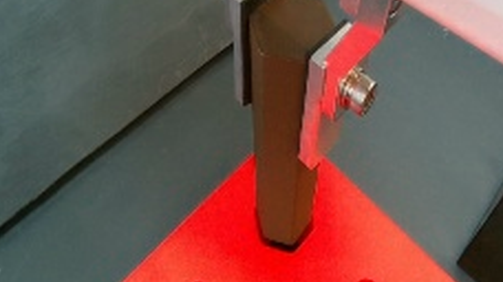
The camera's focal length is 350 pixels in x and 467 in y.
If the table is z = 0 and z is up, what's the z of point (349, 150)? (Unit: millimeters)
0 mm
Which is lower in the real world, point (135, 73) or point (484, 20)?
point (135, 73)
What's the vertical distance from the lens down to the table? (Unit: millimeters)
226 mm
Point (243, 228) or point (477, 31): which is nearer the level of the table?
point (243, 228)
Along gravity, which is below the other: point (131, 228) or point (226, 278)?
point (131, 228)
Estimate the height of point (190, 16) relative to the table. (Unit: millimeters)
33 mm
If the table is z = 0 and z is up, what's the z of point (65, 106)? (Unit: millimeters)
33 mm
